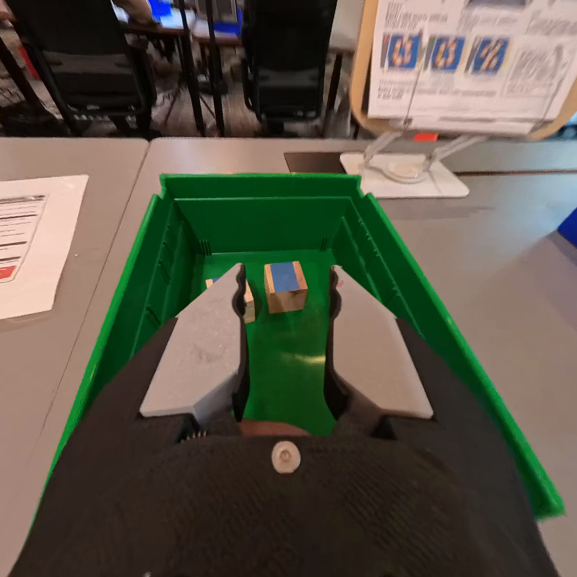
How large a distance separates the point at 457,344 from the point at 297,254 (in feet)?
0.71

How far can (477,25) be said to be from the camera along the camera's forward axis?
28.0 centimetres

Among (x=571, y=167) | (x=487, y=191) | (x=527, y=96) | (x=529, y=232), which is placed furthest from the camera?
(x=571, y=167)

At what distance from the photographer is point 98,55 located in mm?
1342

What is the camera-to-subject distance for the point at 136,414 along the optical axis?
0.06 m

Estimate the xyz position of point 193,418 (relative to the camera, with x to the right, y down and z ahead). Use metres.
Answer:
(-0.025, 0.034, 0.062)

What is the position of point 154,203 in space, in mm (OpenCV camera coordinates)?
(-118, -75, 213)

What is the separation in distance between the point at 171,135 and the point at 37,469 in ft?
8.48

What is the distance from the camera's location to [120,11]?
145.5cm

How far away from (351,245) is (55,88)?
6.963 ft

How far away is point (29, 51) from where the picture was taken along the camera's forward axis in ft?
4.35

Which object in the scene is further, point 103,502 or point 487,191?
point 487,191

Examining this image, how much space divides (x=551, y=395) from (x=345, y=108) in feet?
8.39

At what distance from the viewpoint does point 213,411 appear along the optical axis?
0.07 m

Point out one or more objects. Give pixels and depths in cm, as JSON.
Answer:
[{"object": "green bin", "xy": [259, 190], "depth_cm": 26.5}, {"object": "paper sheet", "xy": [31, 243], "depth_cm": 30.8}]

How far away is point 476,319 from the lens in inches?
11.22

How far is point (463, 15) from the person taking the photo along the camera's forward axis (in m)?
0.27

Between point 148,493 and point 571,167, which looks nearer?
point 148,493
